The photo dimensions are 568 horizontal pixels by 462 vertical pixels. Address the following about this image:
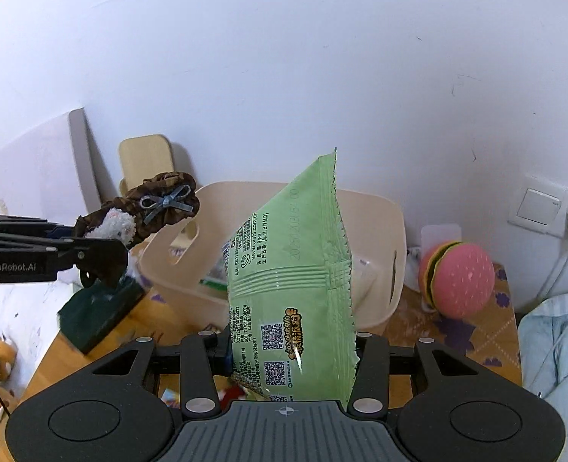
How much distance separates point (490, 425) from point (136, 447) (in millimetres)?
72

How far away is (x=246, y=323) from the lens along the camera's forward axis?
3.57 inches

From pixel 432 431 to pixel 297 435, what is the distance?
28mm

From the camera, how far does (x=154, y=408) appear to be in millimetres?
48

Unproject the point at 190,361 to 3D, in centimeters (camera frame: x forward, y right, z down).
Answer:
(7.3, -2.7, 3.8)

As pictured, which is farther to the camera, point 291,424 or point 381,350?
point 381,350

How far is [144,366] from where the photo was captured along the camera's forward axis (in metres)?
0.07

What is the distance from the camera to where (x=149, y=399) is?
0.05m

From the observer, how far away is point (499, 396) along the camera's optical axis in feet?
0.15

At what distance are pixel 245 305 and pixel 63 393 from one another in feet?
0.21

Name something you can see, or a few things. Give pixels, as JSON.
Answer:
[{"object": "burger toy", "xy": [459, 278]}, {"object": "green snack packet", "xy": [296, 278]}]

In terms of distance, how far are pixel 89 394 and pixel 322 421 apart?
0.06 m

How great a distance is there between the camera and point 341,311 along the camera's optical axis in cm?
8.0

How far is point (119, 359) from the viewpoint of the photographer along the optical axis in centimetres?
7.0

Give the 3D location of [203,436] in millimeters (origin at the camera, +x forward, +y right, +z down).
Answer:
(43, -16, 39)

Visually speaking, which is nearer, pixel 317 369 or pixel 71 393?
pixel 71 393

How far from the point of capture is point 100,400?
0.05m
